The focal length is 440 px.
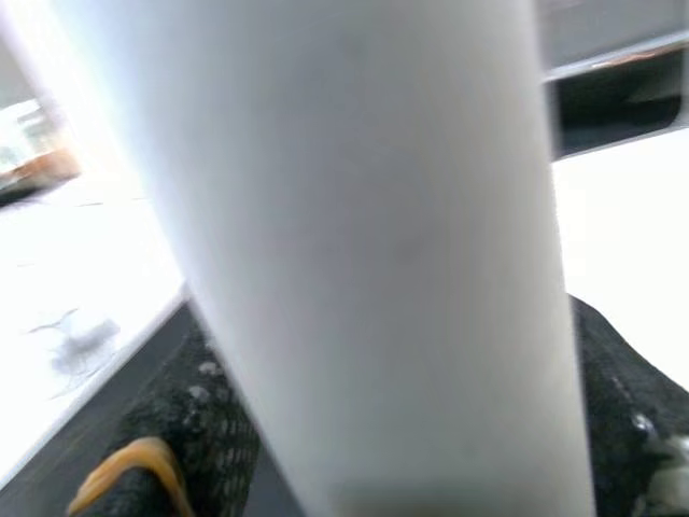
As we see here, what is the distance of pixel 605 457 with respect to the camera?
6.0cm

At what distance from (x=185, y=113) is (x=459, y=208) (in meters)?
0.033

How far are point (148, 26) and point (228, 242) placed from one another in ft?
0.082

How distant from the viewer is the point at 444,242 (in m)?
0.050

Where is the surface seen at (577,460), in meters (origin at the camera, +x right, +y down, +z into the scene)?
(0.032, 0.029, 0.060)

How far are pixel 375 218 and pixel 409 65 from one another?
0.053 feet

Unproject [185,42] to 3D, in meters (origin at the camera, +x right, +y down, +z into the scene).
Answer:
(-0.017, -0.022, 0.046)

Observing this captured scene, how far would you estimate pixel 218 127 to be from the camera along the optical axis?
4.9 cm

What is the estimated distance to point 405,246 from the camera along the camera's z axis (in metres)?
0.050

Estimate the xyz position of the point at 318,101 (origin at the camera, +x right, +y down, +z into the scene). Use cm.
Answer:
(-0.3, -1.6, 4.6)

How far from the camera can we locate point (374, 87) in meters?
0.045

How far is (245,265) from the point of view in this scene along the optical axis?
5.5 centimetres

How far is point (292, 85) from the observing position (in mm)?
46

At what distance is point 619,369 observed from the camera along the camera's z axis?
6.1 cm

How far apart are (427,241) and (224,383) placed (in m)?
0.035

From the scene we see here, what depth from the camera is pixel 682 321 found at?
24.2cm

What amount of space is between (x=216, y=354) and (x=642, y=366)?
0.061 m
